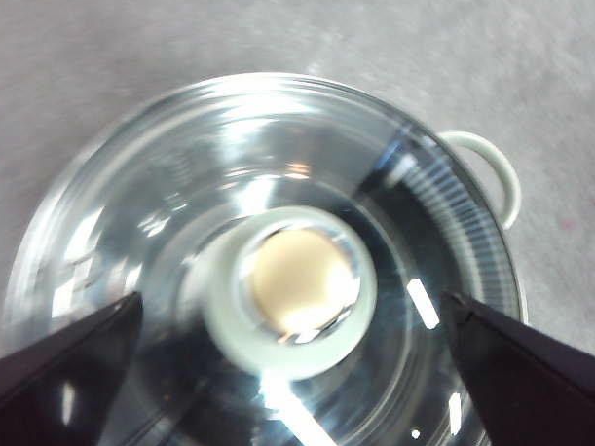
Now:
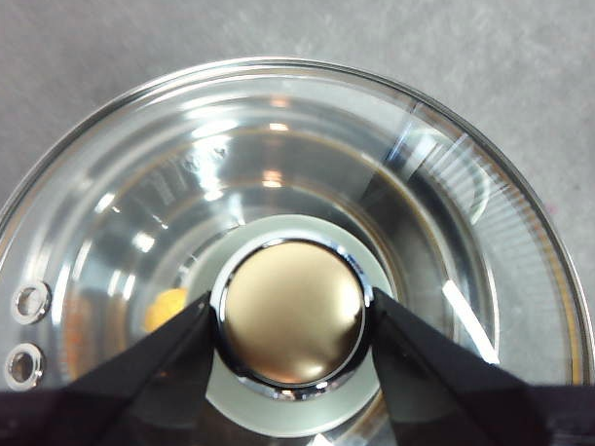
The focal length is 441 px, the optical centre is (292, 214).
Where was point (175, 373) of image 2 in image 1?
on the gripper
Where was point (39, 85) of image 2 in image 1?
[58, 49]
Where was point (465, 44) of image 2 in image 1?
[498, 48]
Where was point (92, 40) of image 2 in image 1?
[116, 8]
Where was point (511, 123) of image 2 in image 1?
[537, 133]
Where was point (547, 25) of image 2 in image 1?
[581, 37]
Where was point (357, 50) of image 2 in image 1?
[387, 43]
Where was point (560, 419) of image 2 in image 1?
on the gripper
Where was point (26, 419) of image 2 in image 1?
on the gripper
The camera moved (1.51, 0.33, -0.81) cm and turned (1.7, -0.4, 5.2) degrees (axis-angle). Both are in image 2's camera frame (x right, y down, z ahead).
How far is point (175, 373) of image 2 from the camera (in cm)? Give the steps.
Same point in image 1: it moves with the camera, so can't triangulate
Depth ≈ 9.2 cm
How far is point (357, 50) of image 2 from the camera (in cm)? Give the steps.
Same point in image 1: (387, 43)
Lens distortion: small
Without the rotation = (387, 43) rotated by (-1.7, 0.4, -5.2) degrees = (374, 50)
Parallax in x = 374 - 357 = 17 px
Pixels from centre = 374 - 292 = 82 px
Depth = (focal length × move right - pixels from centre × move ahead) / parallax = (441 × 1.51 - 82 × (-0.81)) / 17 = (665.91 - (-66.42)) / 17 = 732.33 / 17 = 43.1 cm
